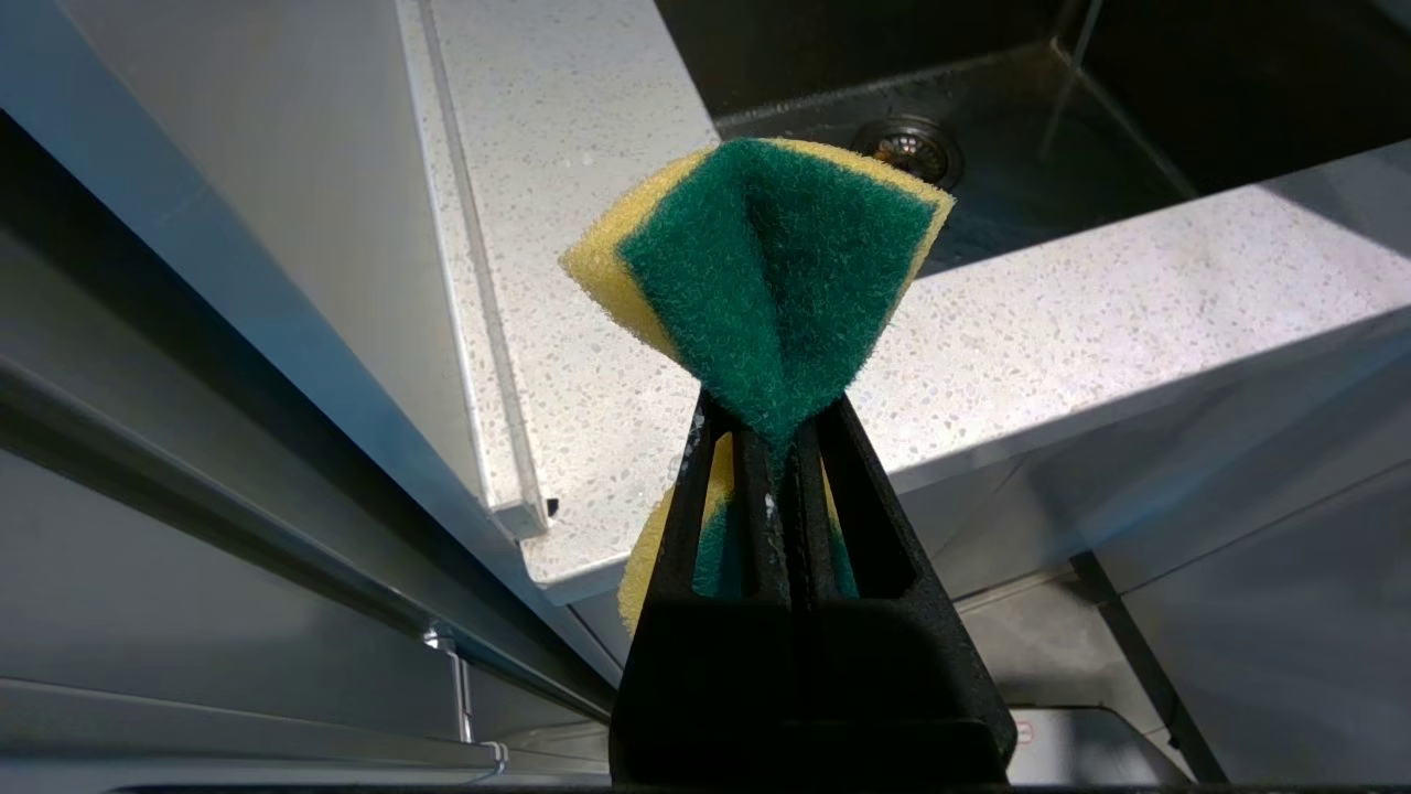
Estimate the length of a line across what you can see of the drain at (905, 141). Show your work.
True span ≈ 11.0 cm
Edge pixels: (866, 125), (961, 165)
Span in the image = √((961 - 866)² + (165 - 125)²) = 103 px
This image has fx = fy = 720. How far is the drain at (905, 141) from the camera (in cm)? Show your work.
Distance = focal length × true span / span in the image = 720 × 11.0 / 103 = 76.9 cm
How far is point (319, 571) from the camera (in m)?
0.242
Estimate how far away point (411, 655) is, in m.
0.298
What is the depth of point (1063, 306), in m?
0.380
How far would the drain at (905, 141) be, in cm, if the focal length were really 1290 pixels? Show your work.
Distance = focal length × true span / span in the image = 1290 × 11.0 / 103 = 137.8 cm
